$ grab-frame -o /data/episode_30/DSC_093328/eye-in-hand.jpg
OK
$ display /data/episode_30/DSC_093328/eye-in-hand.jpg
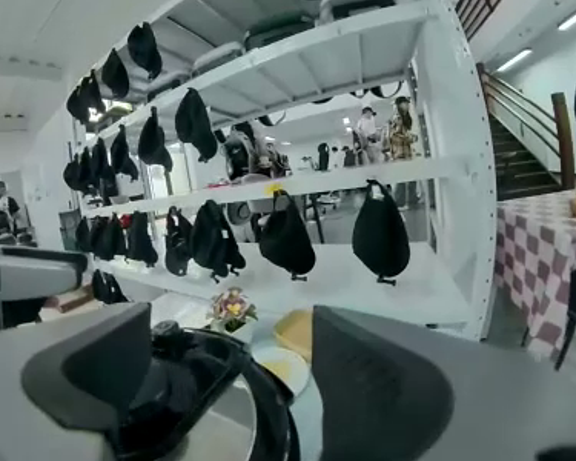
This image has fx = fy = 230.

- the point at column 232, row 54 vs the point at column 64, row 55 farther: the point at column 64, row 55
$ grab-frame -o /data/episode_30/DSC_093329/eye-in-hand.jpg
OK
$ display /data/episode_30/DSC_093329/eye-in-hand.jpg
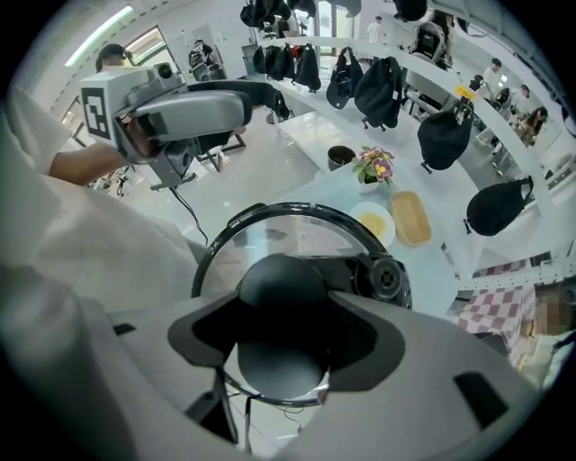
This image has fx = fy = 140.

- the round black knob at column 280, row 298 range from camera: 9.4 centimeters
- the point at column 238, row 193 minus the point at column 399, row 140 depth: 81.0 centimeters
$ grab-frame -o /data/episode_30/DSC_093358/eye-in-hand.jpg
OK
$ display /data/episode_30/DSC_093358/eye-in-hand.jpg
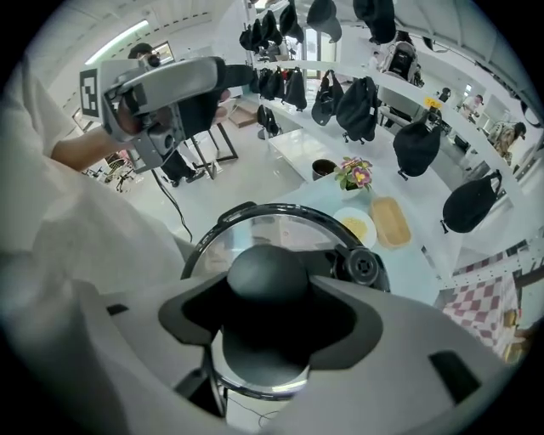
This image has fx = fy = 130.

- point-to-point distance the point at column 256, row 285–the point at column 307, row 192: 41.4 centimeters
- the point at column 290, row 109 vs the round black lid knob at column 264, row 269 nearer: the round black lid knob at column 264, row 269
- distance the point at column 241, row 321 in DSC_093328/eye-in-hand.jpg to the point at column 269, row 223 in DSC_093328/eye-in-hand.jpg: 30.0 centimeters
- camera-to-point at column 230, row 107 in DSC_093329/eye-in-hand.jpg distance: 6.3 centimeters
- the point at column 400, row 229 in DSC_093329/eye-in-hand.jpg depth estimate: 32.4 centimeters
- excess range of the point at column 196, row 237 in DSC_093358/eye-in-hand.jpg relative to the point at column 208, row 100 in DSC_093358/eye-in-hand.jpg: 106.5 centimeters
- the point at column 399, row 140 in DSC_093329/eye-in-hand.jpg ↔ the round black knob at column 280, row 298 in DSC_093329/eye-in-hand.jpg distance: 84.3 centimeters
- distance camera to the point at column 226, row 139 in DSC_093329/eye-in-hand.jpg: 15.8 centimeters
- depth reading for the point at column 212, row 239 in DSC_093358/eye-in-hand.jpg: 16.9 centimeters
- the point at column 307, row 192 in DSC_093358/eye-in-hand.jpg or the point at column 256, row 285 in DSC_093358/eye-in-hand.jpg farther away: the point at column 307, row 192 in DSC_093358/eye-in-hand.jpg
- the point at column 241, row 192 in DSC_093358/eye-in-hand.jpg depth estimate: 138.2 centimeters
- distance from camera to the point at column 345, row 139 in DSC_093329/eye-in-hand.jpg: 111.7 centimeters
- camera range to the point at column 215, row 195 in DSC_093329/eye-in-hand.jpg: 132.6 centimeters
